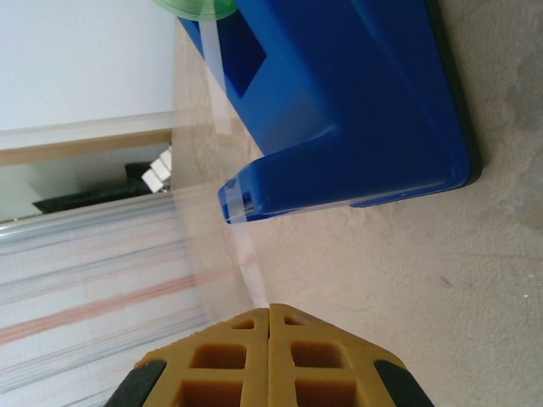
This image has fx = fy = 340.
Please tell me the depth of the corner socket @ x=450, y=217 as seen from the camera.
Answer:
No corner socket in view, so I can't say.
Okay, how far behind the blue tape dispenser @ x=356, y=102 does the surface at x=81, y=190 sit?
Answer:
About 136.9 inches.
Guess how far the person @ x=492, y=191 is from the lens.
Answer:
I don't see a person.
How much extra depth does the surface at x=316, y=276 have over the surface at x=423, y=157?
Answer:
About 4.9 inches.
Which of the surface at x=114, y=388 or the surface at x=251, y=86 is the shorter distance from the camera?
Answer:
The surface at x=251, y=86.
